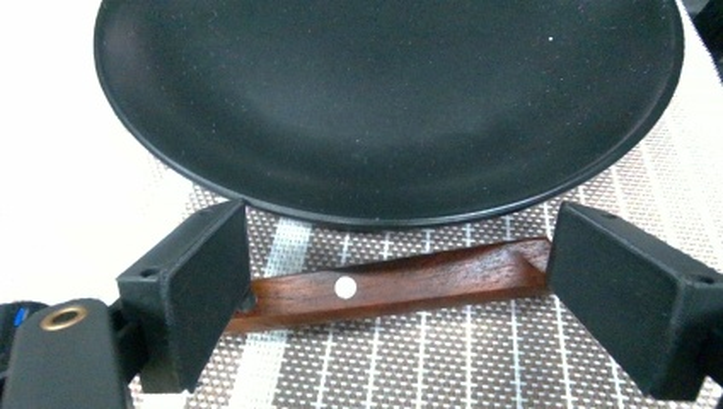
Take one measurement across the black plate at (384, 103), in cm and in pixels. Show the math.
True size ~ 15.9 cm
Edges: (116, 113), (660, 113)
Apparent size = 660 - 116 = 544 px
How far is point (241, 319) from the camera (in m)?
0.097
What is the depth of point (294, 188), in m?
0.102
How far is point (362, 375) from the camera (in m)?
0.099
